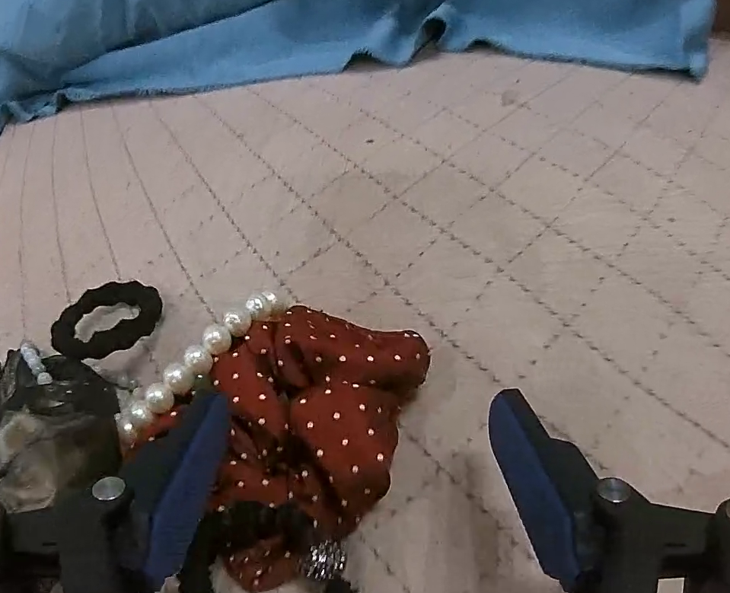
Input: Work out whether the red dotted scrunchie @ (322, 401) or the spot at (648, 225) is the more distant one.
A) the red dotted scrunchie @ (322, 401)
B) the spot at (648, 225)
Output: B
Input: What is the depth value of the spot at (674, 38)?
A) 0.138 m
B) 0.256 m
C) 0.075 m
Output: B
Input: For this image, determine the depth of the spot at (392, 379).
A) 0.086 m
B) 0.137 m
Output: B
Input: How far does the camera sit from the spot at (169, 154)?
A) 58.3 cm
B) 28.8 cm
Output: B
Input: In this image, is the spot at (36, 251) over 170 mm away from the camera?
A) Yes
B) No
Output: A
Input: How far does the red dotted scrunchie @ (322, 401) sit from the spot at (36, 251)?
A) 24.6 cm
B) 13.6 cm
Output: A
